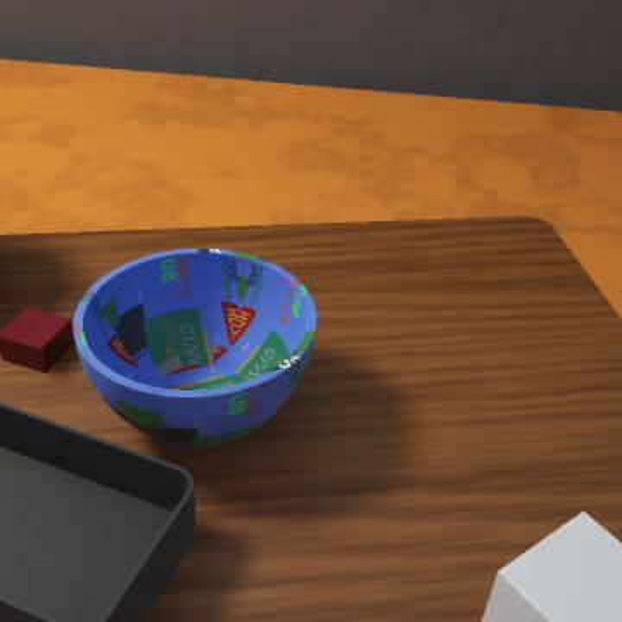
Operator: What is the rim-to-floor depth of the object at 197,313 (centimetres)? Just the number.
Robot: 6.1
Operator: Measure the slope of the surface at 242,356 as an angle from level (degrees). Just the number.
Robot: 51
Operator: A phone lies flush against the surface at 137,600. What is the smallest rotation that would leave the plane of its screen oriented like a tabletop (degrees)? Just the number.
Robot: 90
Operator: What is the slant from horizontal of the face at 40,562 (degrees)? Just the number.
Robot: 0
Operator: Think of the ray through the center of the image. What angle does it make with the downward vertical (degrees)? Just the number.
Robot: 53
